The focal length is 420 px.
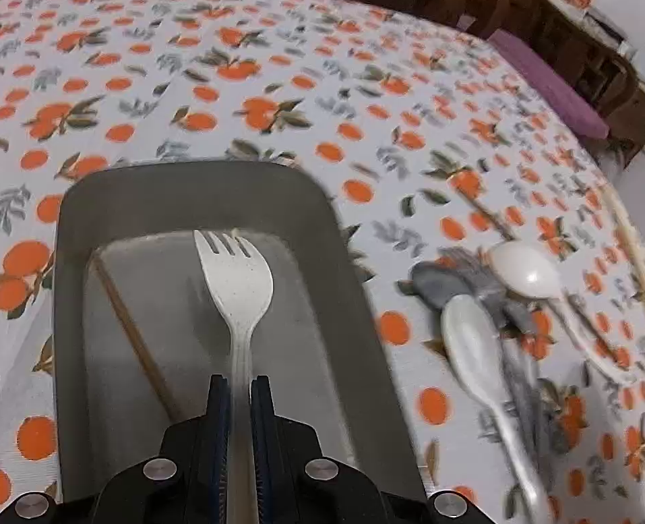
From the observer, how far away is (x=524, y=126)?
47.6 cm

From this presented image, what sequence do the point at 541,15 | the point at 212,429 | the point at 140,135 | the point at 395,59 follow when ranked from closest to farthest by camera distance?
the point at 212,429, the point at 140,135, the point at 395,59, the point at 541,15

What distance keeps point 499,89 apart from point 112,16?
0.51 metres

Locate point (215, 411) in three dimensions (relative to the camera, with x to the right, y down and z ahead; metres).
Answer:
(-0.026, 0.037, 0.097)

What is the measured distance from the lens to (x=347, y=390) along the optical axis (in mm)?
190

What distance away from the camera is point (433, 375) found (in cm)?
22.3

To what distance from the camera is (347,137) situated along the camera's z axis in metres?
0.32

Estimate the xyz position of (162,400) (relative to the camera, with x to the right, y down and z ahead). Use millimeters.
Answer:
(-69, 61, 166)

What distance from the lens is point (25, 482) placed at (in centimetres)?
12.4

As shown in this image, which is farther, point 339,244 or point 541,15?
point 541,15

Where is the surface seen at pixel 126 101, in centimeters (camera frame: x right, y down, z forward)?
(-14.4, -12.6, 27.5)

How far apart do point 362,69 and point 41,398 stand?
0.41 meters

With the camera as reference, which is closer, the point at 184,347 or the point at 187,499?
the point at 187,499

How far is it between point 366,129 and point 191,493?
0.32 metres

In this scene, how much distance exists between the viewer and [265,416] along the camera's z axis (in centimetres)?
9.6

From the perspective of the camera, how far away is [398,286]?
0.25 m

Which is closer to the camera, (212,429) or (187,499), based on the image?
(187,499)

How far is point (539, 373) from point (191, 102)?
1.051ft

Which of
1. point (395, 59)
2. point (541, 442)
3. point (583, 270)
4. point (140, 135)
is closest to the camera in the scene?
point (541, 442)

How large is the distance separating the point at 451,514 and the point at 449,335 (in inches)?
6.59

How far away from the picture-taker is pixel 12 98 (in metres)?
0.25

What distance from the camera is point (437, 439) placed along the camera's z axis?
202 millimetres

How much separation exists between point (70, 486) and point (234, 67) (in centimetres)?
34.7
